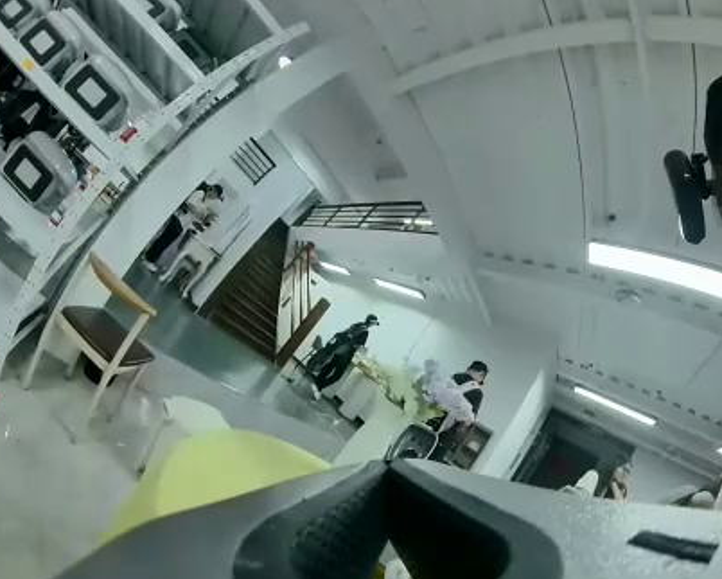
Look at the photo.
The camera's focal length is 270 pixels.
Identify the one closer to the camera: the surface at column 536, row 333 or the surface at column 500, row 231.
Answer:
The surface at column 500, row 231
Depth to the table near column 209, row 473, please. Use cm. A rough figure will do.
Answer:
~32 centimetres
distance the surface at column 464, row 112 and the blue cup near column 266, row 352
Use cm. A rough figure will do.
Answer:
I can't tell, because I don't see any blue cup.
